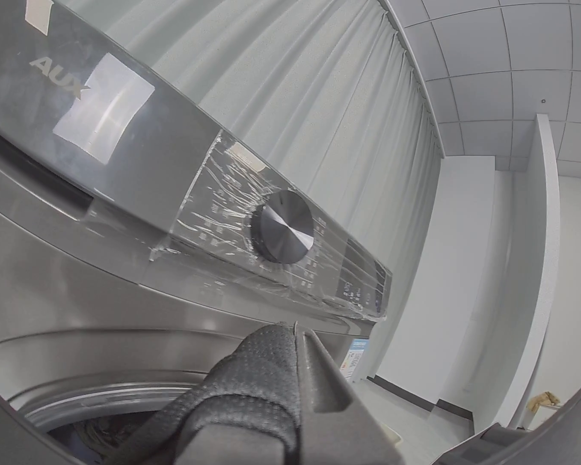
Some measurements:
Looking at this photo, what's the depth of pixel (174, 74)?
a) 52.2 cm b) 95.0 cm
a
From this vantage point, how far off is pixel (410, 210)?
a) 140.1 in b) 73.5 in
b
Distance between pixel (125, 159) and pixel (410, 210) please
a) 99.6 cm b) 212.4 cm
b
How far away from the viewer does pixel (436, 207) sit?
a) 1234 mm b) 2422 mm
b
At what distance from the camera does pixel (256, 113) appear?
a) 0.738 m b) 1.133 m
a
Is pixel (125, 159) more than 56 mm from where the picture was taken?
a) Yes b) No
a
